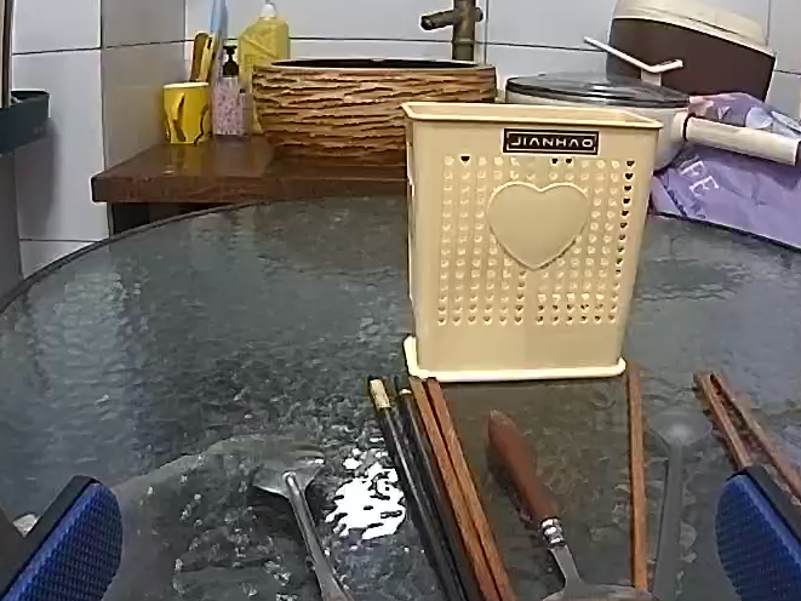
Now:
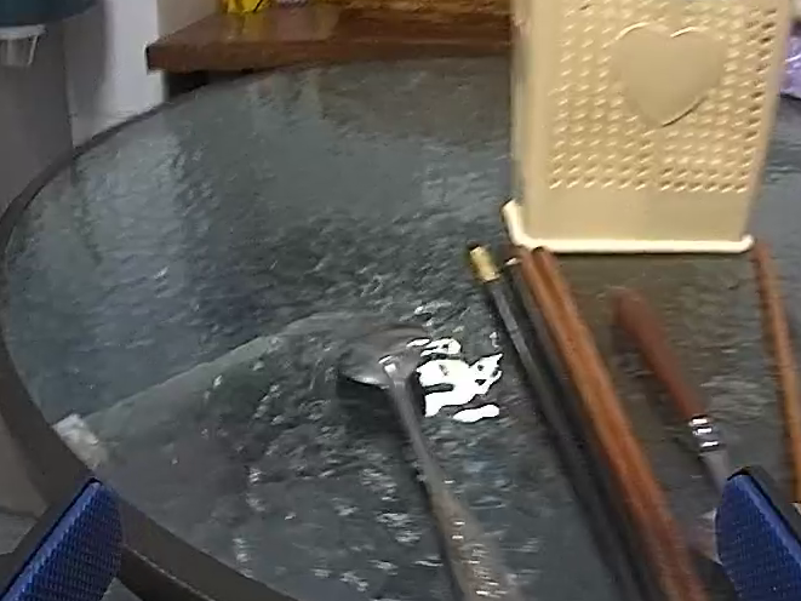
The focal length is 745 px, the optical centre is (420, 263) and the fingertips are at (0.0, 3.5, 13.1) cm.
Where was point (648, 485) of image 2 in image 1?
[499, 575]
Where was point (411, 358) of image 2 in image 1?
[309, 473]
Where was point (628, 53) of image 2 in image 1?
[501, 208]
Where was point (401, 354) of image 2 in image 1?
[301, 470]
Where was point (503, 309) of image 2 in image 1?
[393, 432]
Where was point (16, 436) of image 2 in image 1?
out of view
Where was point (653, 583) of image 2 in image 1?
out of view
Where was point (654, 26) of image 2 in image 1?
[525, 183]
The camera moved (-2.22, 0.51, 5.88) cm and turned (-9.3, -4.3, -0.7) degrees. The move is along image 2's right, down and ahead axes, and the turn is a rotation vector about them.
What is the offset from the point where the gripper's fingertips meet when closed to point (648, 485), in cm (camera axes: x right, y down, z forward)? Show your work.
Same point in image 1: (499, 575)
Lens distortion: too large to triangulate
Estimated depth ≈ 22.1 cm
Right of the camera ≈ 7.2 cm
Down from the camera ≈ 7.0 cm
From the fingertips = (right, down, depth) − fingertips = (7.2, 7.0, 22.1) − (0.0, 3.5, 13.1) = (7.2, 3.5, 9.0) cm
If I closed now, would that point be between the fingertips? no
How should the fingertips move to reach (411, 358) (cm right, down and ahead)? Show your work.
Same point in image 1: (309, 473)
Lens distortion: too large to triangulate
Estimated depth ≈ 27.4 cm
Right of the camera = (x − centre x) × depth / focal length = (411 − 420) × 27.4 / 745 = -0.3 cm
Down from the camera = (y − centre y) × depth / focal length = (358 − 263) × 27.4 / 745 = 3.5 cm
From the fingertips = (right, down, depth) − fingertips = (-0.3, 3.5, 27.4) − (0.0, 3.5, 13.1) = (-0.3, 0.0, 14.3) cm
If I closed now, would that point be between the fingertips? no
